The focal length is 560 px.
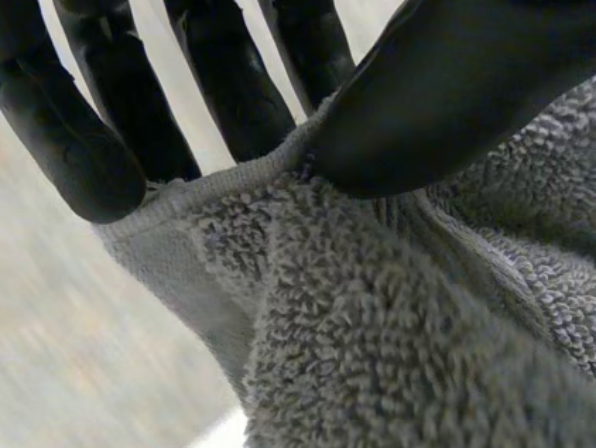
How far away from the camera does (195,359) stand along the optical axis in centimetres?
64.9

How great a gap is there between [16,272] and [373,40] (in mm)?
528

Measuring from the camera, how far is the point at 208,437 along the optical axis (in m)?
0.648

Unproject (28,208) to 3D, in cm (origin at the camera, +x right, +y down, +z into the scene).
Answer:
(-28.8, -1.7, 57.4)

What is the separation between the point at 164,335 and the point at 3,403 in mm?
182

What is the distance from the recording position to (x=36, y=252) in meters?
0.577

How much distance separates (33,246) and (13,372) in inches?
5.33

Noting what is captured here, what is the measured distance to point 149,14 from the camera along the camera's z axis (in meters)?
0.626

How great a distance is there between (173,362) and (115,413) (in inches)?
3.31

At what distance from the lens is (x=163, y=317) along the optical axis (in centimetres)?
63.3

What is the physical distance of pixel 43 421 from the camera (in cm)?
58.2

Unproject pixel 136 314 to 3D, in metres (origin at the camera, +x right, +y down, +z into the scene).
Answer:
(-0.185, 0.103, 0.621)

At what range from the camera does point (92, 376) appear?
0.602 m

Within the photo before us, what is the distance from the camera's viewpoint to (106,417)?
0.608m

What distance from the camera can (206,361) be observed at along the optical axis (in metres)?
0.655

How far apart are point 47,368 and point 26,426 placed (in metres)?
0.065

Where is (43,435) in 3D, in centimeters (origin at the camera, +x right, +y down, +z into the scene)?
(-27.6, 23.0, 58.2)
